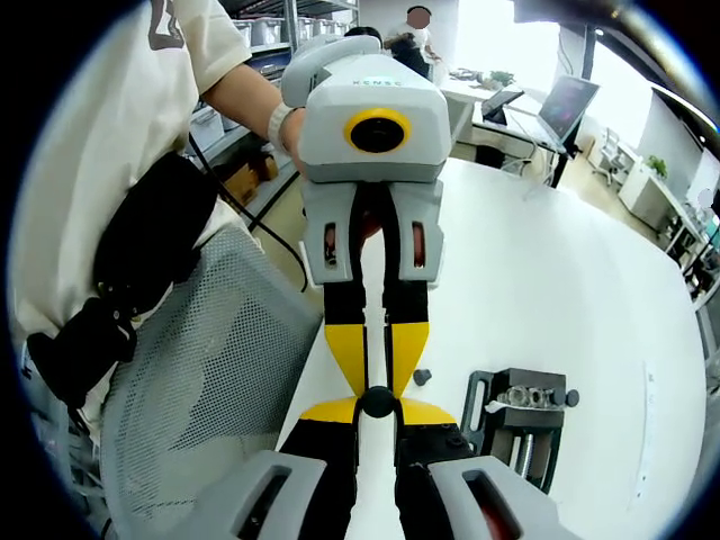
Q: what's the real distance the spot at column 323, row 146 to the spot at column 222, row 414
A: 267 millimetres
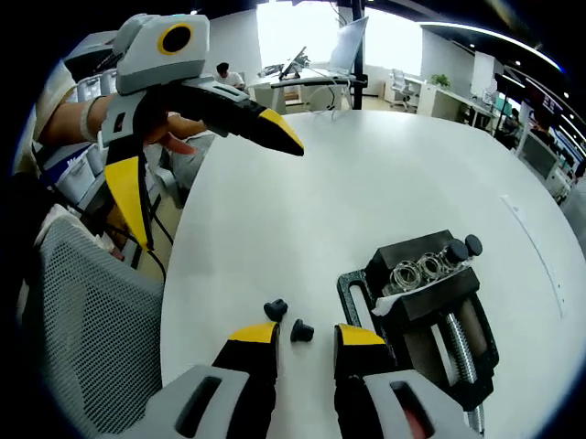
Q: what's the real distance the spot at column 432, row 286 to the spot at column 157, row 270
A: 1440 millimetres
